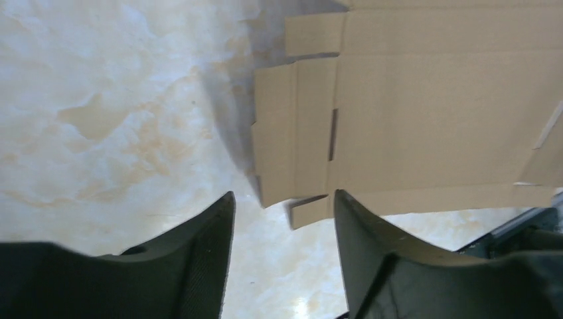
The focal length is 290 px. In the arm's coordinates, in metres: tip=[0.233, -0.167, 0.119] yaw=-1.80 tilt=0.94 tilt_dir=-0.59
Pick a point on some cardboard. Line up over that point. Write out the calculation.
Cardboard: at (413, 122)
Going straight down, the gripper lands at: (231, 180)
Gap right in the image ≈ 0.133 m
Gap up in the image ≈ 0.049 m
Image right, in the arm's axes = (cos(yaw), sin(yaw)) = (cos(-1.80), sin(-1.80)) = (-0.227, -0.974)
Image up, in the arm's axes = (-sin(yaw), cos(yaw)) = (0.974, -0.227)
Move = gap right × image right + gap up × image up = 0.133 × (-0.227, -0.974) + 0.049 × (0.974, -0.227) = (0.018, -0.141) m
New position = tip + move = (0.233, -0.167) + (0.018, -0.141) = (0.251, -0.308) m
Distance to move = √(0.018² + (-0.141)²) = 0.142 m
Lined up before the move (within 0.02 m)? 0.142 ≥ 0.02, so no
